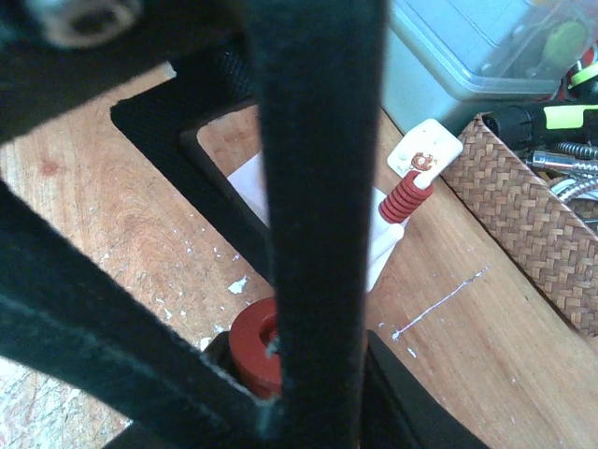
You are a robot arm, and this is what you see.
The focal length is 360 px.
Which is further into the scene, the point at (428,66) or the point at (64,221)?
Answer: point at (428,66)
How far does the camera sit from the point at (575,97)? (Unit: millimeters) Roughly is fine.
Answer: 440
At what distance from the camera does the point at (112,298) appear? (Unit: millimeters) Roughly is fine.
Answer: 45
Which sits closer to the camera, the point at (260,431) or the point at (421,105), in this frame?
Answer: point at (260,431)
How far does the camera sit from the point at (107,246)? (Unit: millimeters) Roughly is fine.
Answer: 264
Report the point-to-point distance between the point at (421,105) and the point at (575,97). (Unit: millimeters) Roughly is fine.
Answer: 188
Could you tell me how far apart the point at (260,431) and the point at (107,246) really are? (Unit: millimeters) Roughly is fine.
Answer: 252
